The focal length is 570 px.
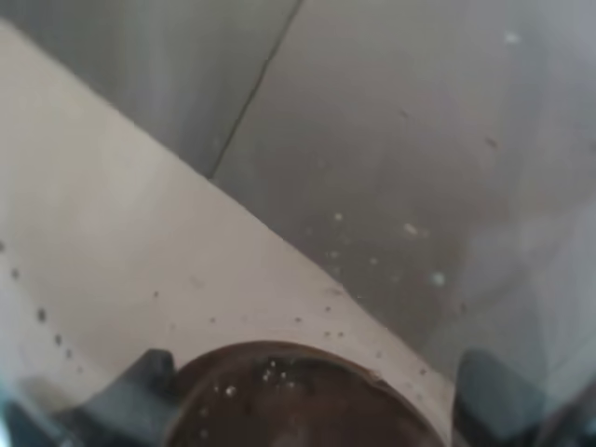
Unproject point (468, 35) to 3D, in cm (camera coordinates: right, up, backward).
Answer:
(14.1, 15.8, -47.7)

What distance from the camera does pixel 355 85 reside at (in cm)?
51.1

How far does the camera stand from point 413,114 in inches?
19.68

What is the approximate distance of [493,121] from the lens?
483 mm

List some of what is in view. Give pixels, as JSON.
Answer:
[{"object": "bottle", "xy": [298, 401]}]

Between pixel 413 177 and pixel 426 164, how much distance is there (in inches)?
0.63

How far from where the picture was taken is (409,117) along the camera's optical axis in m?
0.502

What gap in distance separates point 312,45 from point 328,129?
0.076 metres

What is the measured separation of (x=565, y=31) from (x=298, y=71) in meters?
0.223

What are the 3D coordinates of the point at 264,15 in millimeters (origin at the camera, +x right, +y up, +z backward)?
(-31, 187, -509)

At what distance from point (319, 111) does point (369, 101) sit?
4.7cm

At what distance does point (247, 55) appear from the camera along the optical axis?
52.2cm

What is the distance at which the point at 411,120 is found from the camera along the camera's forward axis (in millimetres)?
502

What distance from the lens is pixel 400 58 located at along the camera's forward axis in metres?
0.496

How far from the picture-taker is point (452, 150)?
1.624ft
